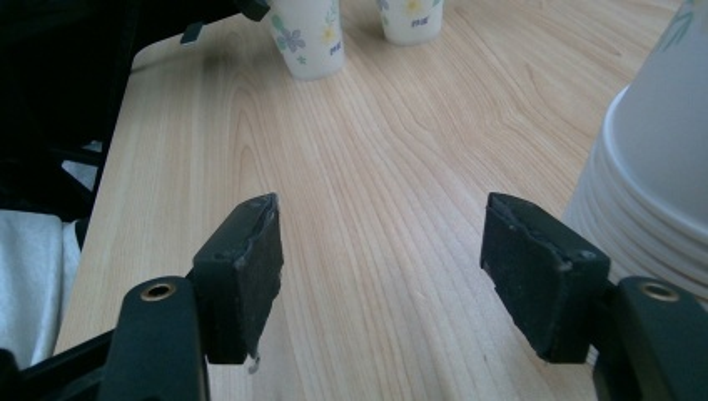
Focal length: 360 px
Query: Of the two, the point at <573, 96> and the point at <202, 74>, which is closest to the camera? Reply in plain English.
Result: the point at <573, 96>
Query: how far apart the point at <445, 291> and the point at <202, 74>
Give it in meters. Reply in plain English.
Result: The distance is about 0.327 m.
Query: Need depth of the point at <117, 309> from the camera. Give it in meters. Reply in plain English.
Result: Somewhere near 0.213 m.
